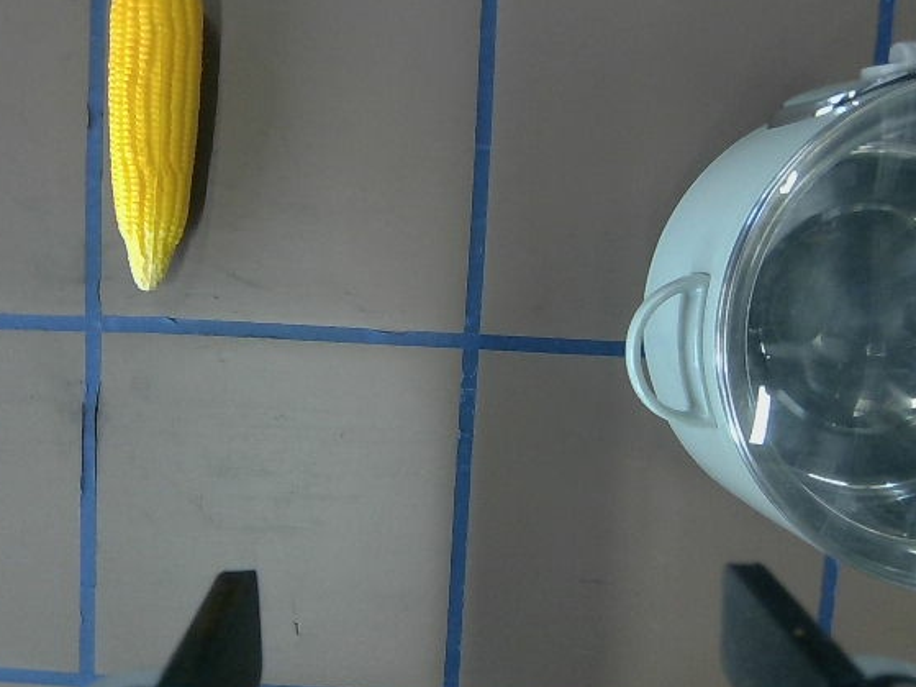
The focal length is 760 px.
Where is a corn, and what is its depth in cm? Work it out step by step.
Position in the image: (156, 7)
Opposite edges: (111, 128), (196, 131)
Size in the image = sqrt((196 - 111)^2 + (131 - 128)^2) = 85 px
Real size ≈ 4.7 cm
Distance = focal length * real size / size in the image = 760 * 4.7 / 85 = 42.0 cm
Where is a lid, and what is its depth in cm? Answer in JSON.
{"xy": [831, 343], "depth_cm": 43.1}
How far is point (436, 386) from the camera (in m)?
0.481
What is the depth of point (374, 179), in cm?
47.3
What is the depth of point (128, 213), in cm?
44.1
